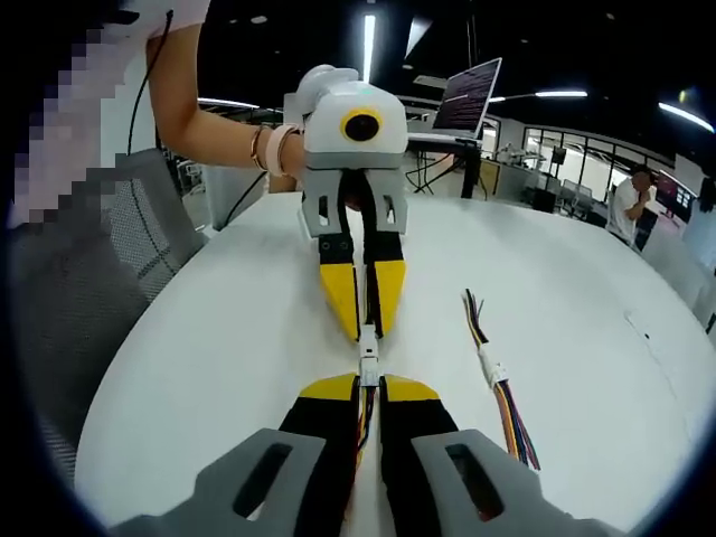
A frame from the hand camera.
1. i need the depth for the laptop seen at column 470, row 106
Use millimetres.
It's about 448 millimetres away.
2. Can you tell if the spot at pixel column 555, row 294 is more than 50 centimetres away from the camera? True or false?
False
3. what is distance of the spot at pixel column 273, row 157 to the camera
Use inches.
Looks like 8.7 inches.
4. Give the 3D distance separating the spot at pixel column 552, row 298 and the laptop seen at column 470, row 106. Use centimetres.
51.4 centimetres or so.
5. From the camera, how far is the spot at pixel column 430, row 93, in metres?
That's 4.723 metres.
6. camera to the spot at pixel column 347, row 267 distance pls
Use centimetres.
I'd say 15.1 centimetres.
